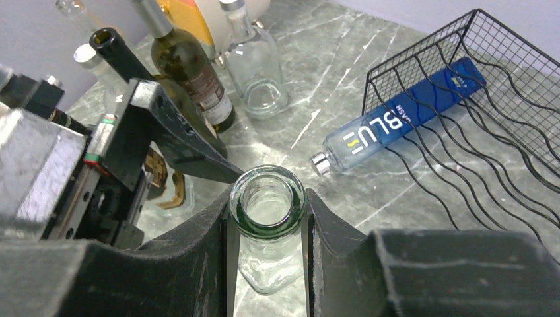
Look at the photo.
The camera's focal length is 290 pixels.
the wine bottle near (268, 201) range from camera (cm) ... 14.0
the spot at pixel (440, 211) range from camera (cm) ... 44.5
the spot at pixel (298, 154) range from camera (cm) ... 52.2
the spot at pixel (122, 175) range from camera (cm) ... 17.8
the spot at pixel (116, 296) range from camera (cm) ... 4.5
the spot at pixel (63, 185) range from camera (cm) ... 10.8
